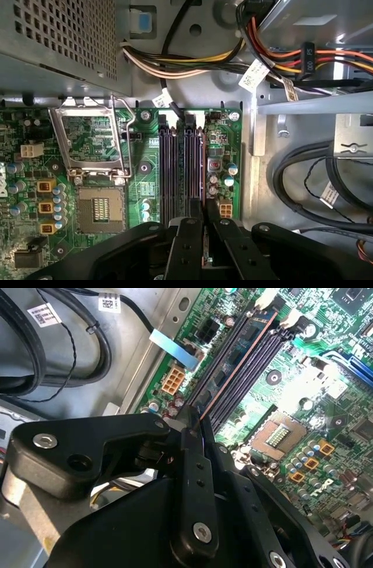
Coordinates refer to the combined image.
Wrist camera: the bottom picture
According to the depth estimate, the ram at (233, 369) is sixteen centimetres from the camera.
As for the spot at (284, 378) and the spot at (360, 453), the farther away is the spot at (360, 453).
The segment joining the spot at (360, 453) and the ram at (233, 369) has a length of fifteen centimetres.
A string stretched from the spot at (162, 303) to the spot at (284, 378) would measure eleven centimetres.
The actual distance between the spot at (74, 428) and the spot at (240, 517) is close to six centimetres.
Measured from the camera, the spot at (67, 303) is fifteen centimetres away.
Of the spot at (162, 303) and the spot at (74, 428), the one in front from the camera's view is the spot at (74, 428).
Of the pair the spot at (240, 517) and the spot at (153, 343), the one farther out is the spot at (153, 343).
